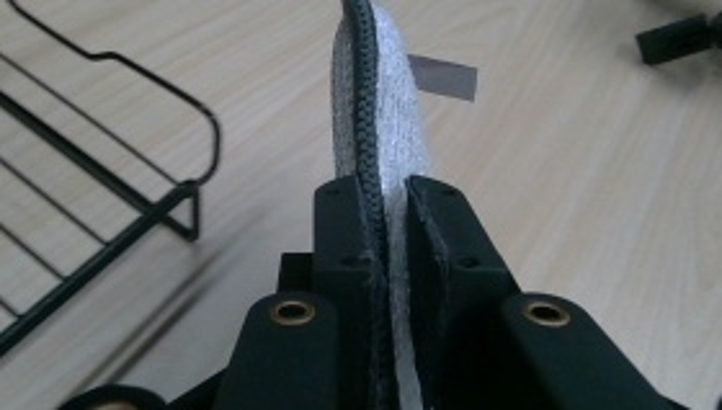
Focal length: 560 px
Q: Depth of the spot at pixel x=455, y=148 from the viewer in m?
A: The camera is 0.302 m from the spot at pixel x=455, y=148.
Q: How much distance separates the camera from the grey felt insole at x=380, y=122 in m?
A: Its depth is about 0.128 m.
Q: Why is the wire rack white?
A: It isn't; the rack is black.
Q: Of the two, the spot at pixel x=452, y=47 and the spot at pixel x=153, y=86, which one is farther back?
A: The spot at pixel x=452, y=47 sits farther back.
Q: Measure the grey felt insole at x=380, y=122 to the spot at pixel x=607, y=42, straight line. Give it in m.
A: Around 0.329 m.
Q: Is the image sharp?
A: No, it looks rather soft and grainy.
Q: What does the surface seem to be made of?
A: It looks like pale wood or a wood-effect laminate.
